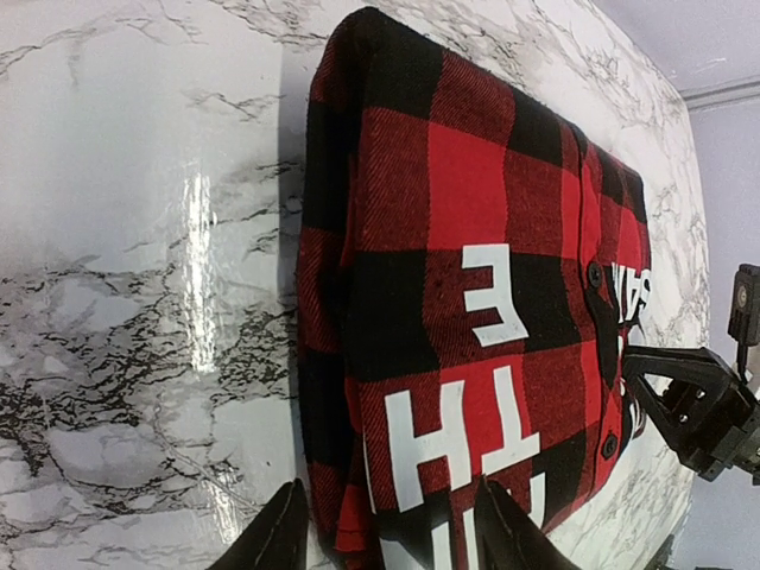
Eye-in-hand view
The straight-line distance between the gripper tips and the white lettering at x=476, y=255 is 82 mm.
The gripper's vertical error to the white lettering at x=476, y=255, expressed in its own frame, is 43 mm up.
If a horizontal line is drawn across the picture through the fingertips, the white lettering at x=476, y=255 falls above it.
